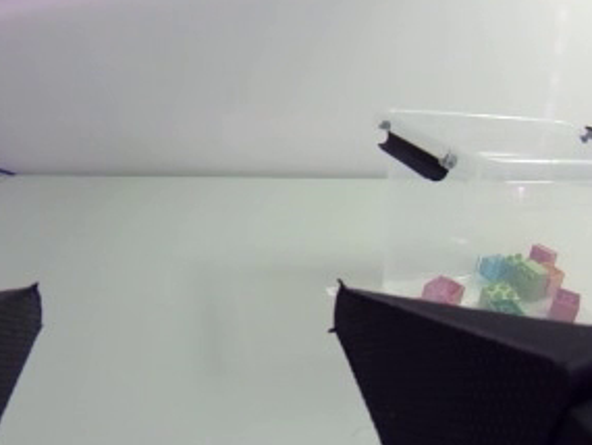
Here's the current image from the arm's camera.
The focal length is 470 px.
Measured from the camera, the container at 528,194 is 32.5 cm away.
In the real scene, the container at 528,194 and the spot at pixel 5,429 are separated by 40.3 cm, point to point.
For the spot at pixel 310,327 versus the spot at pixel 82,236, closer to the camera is the spot at pixel 310,327.
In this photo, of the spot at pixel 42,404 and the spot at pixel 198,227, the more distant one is the spot at pixel 198,227.
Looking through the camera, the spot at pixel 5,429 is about 25.1 cm away.
